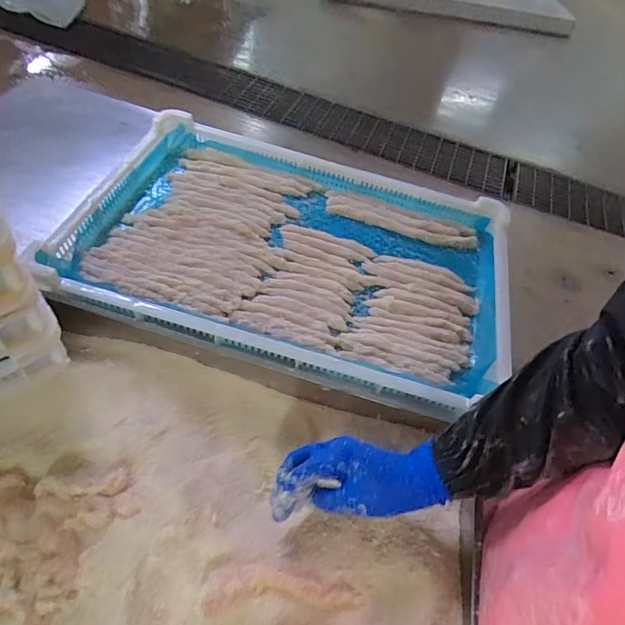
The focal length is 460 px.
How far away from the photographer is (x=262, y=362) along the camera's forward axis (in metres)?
0.528

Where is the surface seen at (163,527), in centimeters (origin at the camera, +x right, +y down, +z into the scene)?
(-14.2, 20.4, 43.3)

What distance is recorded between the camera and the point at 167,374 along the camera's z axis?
1.796 feet

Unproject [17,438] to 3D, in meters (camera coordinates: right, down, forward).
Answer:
(-0.329, 0.141, 0.509)

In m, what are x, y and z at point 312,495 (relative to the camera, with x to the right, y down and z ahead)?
(0.000, 0.172, 0.427)

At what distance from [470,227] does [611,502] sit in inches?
22.55

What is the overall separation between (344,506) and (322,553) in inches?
2.59

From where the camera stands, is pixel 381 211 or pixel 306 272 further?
pixel 381 211

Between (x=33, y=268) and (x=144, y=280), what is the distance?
0.401 ft

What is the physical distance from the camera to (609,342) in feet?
1.156

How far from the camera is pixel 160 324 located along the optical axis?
0.536 metres

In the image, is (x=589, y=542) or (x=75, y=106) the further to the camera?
(x=75, y=106)

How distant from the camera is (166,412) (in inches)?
20.69

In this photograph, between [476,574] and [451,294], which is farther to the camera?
[451,294]

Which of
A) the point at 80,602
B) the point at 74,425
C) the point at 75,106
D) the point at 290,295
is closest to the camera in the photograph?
the point at 80,602

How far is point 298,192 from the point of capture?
2.465 feet

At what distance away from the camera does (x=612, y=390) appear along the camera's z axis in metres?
0.353

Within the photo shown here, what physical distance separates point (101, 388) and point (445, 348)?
419 millimetres

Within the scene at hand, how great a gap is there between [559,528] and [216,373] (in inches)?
15.22

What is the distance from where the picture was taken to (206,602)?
387mm

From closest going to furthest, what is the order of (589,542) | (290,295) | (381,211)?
(589,542)
(290,295)
(381,211)

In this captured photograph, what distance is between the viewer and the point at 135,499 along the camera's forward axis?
0.445 meters

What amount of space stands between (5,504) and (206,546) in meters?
0.205
